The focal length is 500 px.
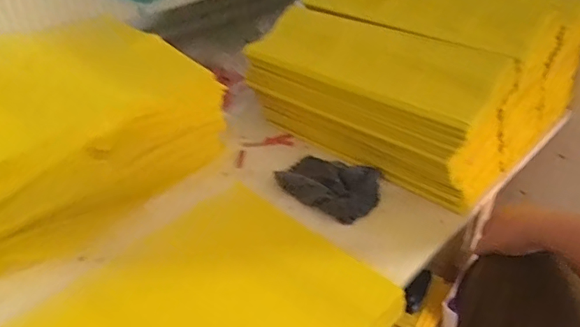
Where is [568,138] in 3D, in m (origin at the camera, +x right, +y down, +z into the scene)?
(0.532, -0.049, 0.905)

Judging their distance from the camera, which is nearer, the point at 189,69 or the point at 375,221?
the point at 375,221

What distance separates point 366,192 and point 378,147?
0.245 ft

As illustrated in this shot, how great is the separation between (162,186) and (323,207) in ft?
0.726

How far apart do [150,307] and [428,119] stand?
37.8 cm

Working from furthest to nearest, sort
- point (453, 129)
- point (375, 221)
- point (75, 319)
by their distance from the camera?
point (375, 221) > point (453, 129) > point (75, 319)

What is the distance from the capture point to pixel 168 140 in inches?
27.09

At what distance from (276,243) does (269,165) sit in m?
0.197

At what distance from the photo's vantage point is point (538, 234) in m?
0.509

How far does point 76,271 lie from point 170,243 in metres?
0.131

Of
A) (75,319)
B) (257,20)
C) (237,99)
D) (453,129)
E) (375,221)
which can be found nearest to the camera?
(75,319)

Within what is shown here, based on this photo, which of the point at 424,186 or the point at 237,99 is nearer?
the point at 424,186

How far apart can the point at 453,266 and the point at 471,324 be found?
55.7cm

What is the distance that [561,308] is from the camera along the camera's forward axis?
49.9 cm

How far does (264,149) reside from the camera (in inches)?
31.65

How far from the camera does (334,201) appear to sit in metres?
0.664

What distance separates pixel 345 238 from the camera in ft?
2.079

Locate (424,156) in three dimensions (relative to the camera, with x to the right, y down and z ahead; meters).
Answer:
(0.178, -0.009, 0.645)

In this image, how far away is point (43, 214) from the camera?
2.008 feet

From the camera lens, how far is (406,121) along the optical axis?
63.2cm

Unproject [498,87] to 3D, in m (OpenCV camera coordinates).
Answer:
(0.270, -0.097, 0.627)

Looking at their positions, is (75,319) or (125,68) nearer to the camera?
(75,319)

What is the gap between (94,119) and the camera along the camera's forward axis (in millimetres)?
632
